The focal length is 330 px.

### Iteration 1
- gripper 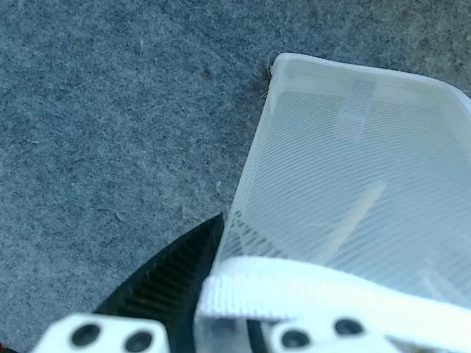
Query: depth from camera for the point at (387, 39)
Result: 250 mm

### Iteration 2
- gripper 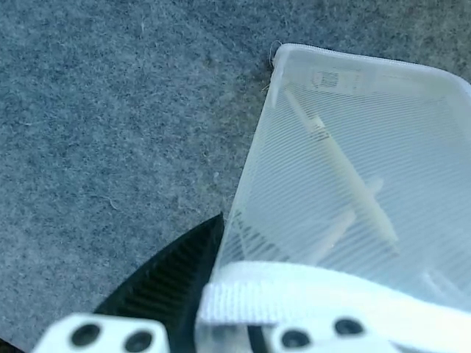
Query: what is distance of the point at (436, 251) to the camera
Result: 235 mm
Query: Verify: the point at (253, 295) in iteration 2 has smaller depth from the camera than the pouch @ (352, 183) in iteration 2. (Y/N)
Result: Y
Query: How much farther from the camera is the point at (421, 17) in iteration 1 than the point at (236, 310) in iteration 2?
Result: 160 mm
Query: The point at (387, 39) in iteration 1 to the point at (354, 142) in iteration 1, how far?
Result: 82 mm
